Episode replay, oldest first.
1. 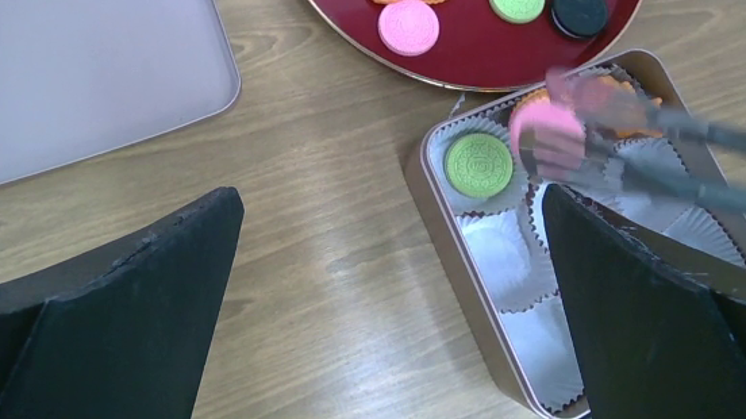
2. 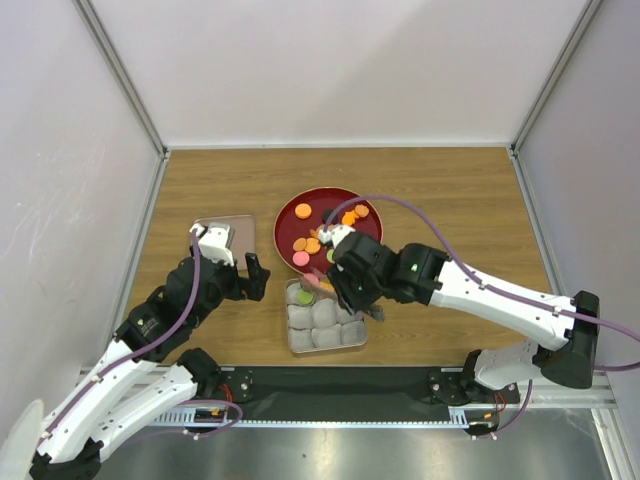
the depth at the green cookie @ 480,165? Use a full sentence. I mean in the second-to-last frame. The distance between the lens and the green cookie @ 480,165 is 0.354 m.
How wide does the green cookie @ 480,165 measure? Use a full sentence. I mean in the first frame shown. The real width of the green cookie @ 480,165 is roughly 0.046 m.
